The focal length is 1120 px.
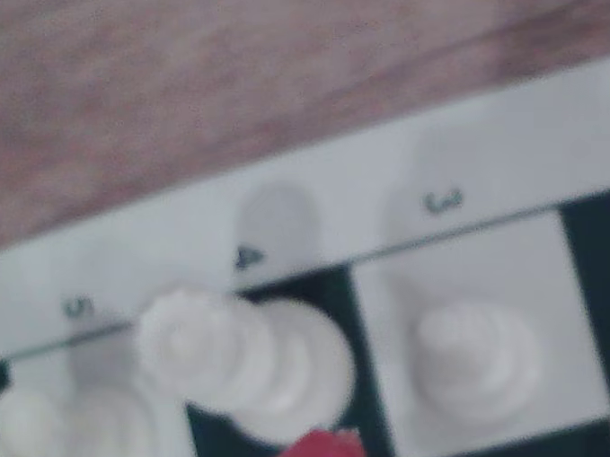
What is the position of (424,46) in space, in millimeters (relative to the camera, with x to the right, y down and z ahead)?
(22, -34, 206)

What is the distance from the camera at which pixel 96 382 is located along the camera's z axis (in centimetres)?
20.9

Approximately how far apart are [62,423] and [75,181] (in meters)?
0.06

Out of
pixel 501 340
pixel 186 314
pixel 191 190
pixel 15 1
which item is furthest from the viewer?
pixel 15 1

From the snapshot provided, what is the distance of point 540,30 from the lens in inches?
7.88

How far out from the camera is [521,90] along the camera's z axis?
0.650 feet

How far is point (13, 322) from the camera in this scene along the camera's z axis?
218 millimetres

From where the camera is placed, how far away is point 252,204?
0.682 ft

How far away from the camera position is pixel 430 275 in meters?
0.20

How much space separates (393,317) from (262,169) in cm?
3.8

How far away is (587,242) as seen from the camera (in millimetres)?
188

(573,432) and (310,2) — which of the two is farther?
(310,2)

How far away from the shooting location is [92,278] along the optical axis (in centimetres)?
21.4

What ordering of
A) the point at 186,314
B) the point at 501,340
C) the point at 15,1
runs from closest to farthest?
the point at 186,314 → the point at 501,340 → the point at 15,1

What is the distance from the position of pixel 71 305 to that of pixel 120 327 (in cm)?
1.2

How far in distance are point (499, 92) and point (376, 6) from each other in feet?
0.10

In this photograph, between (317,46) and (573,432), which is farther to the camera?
(317,46)

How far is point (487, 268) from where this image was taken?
192mm

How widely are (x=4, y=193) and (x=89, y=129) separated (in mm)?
24

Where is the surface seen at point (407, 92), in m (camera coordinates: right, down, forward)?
(0.019, -0.025, 0.205)

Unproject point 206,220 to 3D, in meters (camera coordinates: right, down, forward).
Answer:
(-0.019, -0.002, 0.210)

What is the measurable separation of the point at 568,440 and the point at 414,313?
0.04m

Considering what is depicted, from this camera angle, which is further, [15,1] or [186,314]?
[15,1]
